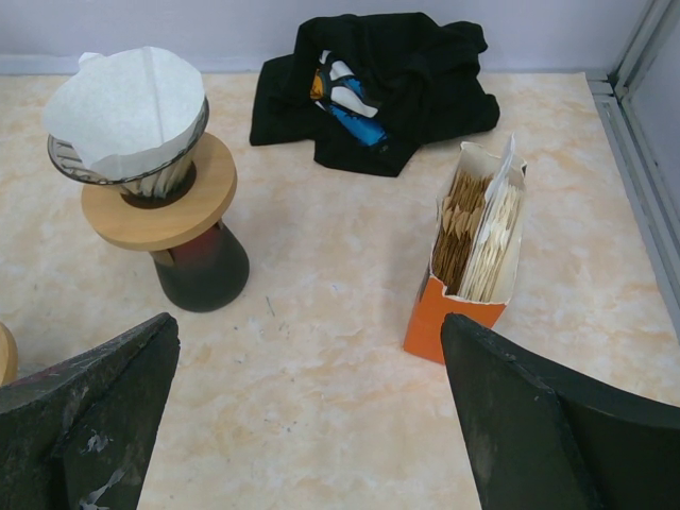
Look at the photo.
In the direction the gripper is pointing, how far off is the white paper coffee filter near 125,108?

218 mm

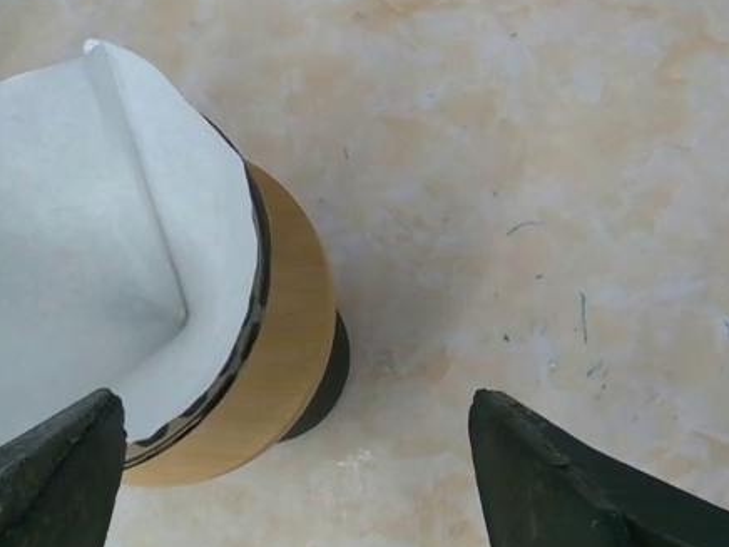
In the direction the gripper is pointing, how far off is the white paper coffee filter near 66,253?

69 mm

